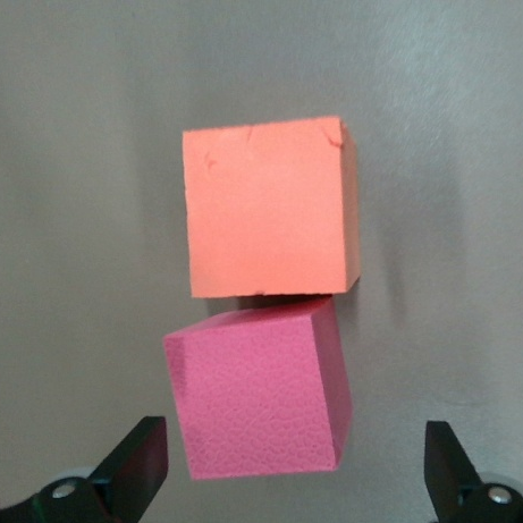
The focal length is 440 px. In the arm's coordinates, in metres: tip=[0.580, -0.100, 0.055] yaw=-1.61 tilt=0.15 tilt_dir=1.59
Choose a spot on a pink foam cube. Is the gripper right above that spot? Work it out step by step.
Pink foam cube: at (259, 373)
Spot straight below the gripper: (298, 441)
Gap right in the picture: about -0.015 m
Gap up in the picture: about 0.025 m
Picture right, in the arm's axes = (cos(yaw), sin(yaw)) = (cos(-1.61), sin(-1.61)) = (-0.039, -0.999)
Picture up, in the arm's axes = (-sin(yaw), cos(yaw)) = (0.999, -0.039)
Move = gap right * picture right + gap up * picture up = -0.015 * (-0.039, -0.999) + 0.025 * (0.999, -0.039) = (0.026, 0.014) m
New position = tip + move = (0.580, -0.100) + (0.026, 0.014) = (0.606, -0.086) m
Length of the move = sqrt(0.026^2 + 0.014^2) = 0.030 m
Lined up (within 0.02 m)? 0.030 >= 0.02, so no
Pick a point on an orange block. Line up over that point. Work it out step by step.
Orange block: at (269, 187)
Spot straight below the gripper: (298, 441)
Gap right in the picture: about -0.008 m
Gap up in the picture: about 0.095 m
Picture right, in the arm's axes = (cos(yaw), sin(yaw)) = (cos(-1.61), sin(-1.61)) = (-0.039, -0.999)
Picture up, in the arm's axes = (-sin(yaw), cos(yaw)) = (0.999, -0.039)
Move = gap right * picture right + gap up * picture up = -0.008 * (-0.039, -0.999) + 0.095 * (0.999, -0.039) = (0.095, 0.004) m
New position = tip + move = (0.580, -0.100) + (0.095, 0.004) = (0.675, -0.096) m
Length of the move = sqrt(0.095^2 + 0.004^2) = 0.095 m
Lined up before the move (within 0.02 m)? 0.095 >= 0.02, so no
